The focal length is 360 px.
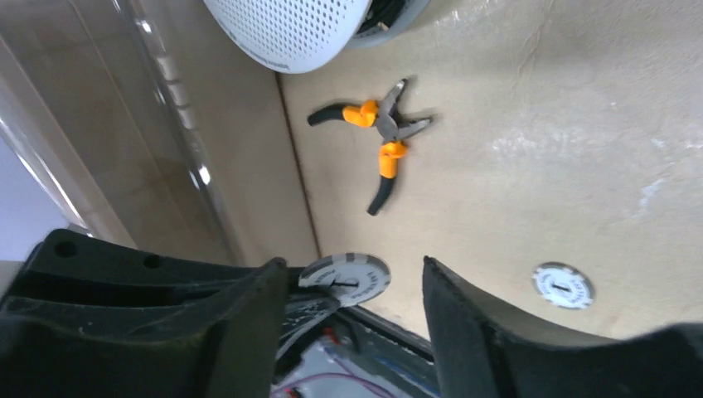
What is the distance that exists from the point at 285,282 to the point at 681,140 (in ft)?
0.633

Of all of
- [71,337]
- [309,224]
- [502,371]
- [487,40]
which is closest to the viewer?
[71,337]

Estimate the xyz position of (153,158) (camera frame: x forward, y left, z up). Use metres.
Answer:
(0.297, 0.170, 0.038)

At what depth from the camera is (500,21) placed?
0.643 feet

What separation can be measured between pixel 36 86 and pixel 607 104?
1.106 ft

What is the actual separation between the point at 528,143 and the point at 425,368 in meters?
0.351

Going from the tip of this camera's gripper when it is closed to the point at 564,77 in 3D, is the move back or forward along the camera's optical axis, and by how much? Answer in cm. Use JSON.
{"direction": "forward", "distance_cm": 4.0}

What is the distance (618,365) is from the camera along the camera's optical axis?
0.138 ft

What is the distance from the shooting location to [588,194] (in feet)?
0.692

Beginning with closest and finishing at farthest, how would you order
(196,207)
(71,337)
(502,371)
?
(71,337) → (502,371) → (196,207)

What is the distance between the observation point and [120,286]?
0.483 ft

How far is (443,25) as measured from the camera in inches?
8.63

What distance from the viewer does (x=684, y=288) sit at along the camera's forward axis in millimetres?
201

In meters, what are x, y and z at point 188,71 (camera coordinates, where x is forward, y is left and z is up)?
(0.277, 0.131, 0.102)

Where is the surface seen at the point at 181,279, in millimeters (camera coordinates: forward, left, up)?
(155, 76, -32)

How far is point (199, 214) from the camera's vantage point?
344mm

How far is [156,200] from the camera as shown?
0.312 meters

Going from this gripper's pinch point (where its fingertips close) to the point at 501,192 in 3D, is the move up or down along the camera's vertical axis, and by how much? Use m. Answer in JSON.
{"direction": "up", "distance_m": 0.034}

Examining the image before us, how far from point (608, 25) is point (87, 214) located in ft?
1.166

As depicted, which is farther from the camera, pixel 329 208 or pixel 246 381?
pixel 329 208

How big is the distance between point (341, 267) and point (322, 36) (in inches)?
5.22

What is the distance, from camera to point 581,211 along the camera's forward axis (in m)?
0.219

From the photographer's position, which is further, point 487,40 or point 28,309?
point 487,40

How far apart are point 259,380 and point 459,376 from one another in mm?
58

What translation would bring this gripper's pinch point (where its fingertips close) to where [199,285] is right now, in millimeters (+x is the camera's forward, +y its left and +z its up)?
(4, 66, -9)

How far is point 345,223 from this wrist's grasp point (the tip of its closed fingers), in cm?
27.5
